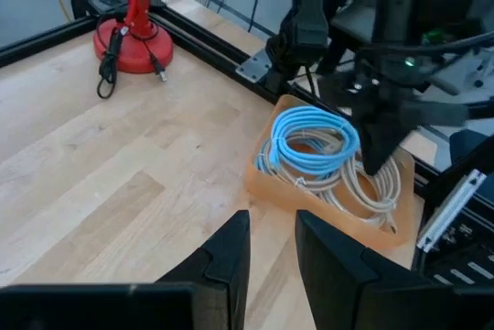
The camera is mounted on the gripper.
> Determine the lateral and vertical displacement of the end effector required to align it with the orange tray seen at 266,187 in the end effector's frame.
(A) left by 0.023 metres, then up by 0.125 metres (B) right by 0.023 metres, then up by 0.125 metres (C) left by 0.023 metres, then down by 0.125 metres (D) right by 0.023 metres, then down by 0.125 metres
(D) right by 0.023 metres, then down by 0.125 metres
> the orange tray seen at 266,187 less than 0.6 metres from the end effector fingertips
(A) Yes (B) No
(A) Yes
